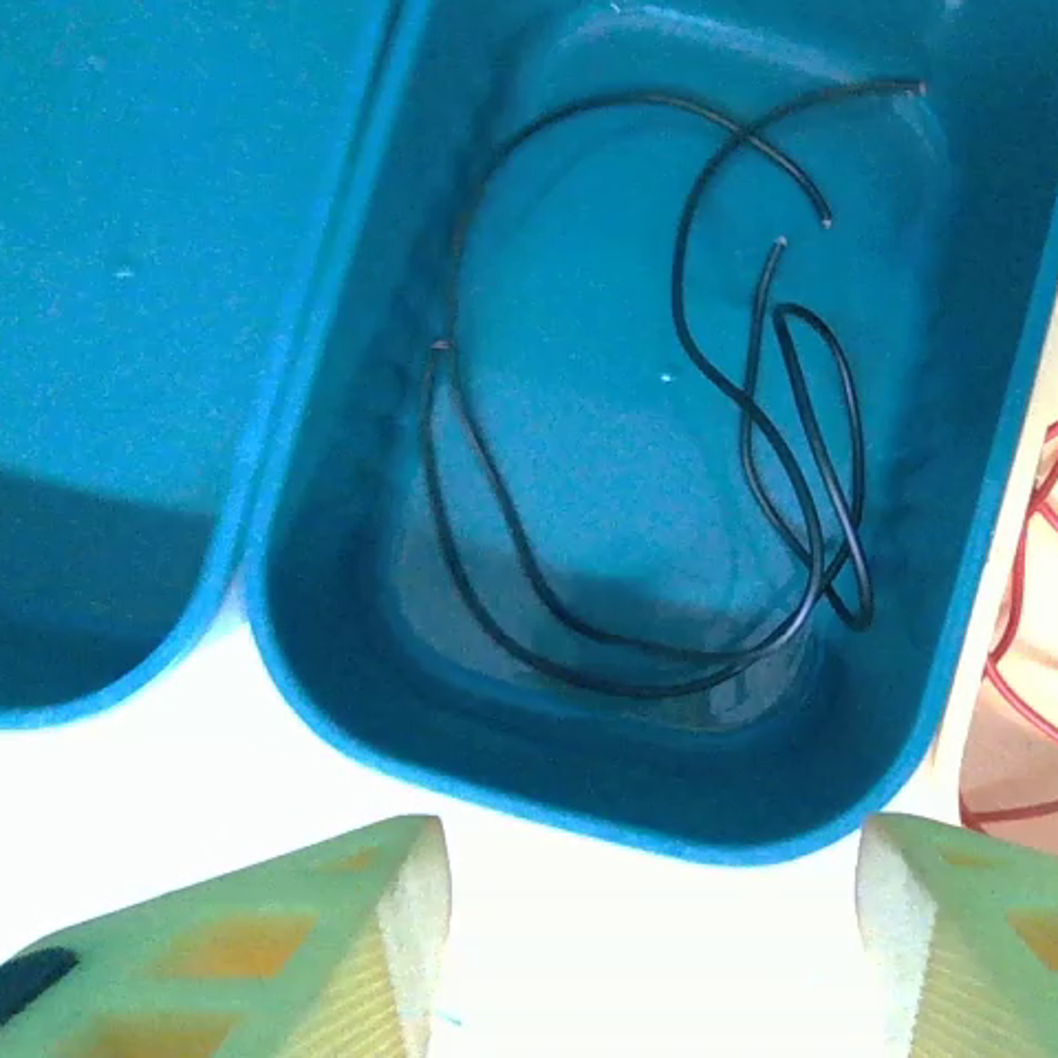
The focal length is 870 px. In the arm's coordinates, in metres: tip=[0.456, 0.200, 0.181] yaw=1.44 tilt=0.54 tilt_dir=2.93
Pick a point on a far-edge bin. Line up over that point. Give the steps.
Far-edge bin: pixel (594, 799)
Going straight down, the gripper lands at: (623, 703)
Gap right in the picture ~ -0.008 m
Gap up in the picture ~ -0.017 m
Picture right, in the arm's axes = (cos(yaw), sin(yaw)) = (cos(1.44), sin(1.44)) = (0.130, 0.991)
Picture up, in the arm's axes = (-sin(yaw), cos(yaw)) = (-0.991, 0.130)
Move = gap right * picture right + gap up * picture up = -0.008 * (0.130, 0.991) + (-0.017) * (-0.991, 0.130) = (0.016, -0.010) m
Target = tip + move = (0.456, 0.200) + (0.016, -0.010) = (0.472, 0.190) m
Distance to move = sqrt(0.016**2 + (-0.010)**2) = 0.019 m
Lined up before moving (within 0.02 m)? 0.019 < 0.02, so yes
